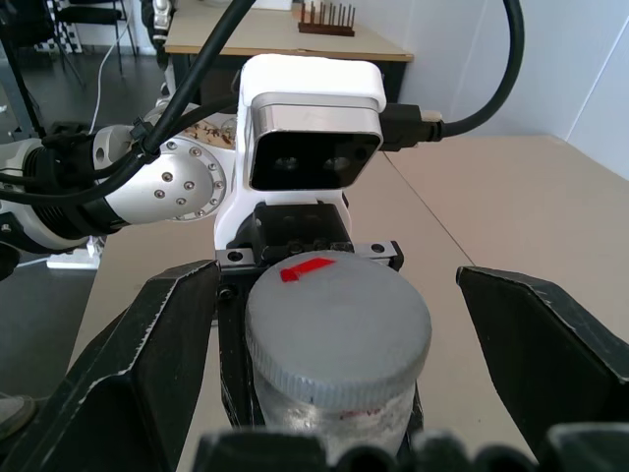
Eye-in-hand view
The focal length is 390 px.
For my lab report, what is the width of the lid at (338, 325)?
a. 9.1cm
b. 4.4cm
b
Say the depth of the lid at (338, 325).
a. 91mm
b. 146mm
a
